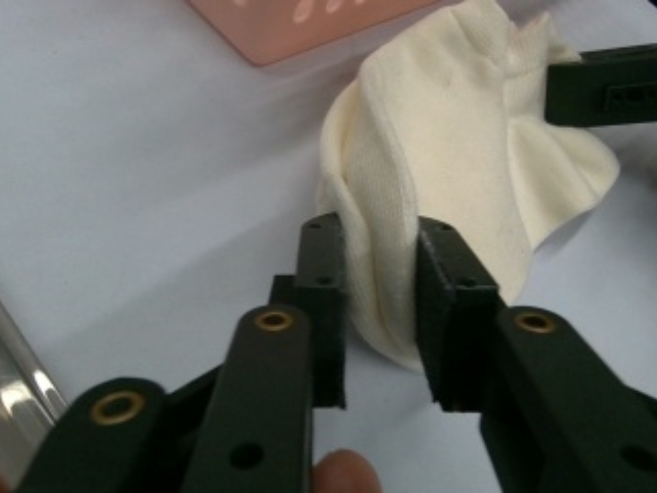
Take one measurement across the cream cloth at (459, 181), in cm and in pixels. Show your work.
Actual size ≈ 7.5 cm
Opposite edges: (369, 58), (527, 274)
Apparent size = sqrt((527 - 369)^2 + (274 - 58)^2) = 268 px
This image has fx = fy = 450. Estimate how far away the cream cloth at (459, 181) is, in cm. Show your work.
Depth = focal length * actual size / apparent size = 450 * 7.5 / 268 = 12.6 cm
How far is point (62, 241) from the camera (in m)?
0.102
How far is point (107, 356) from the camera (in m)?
0.094
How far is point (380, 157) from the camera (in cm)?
9.8
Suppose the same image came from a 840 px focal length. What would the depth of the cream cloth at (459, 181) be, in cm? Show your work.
Depth = focal length * actual size / apparent size = 840 * 7.5 / 268 = 23.5 cm
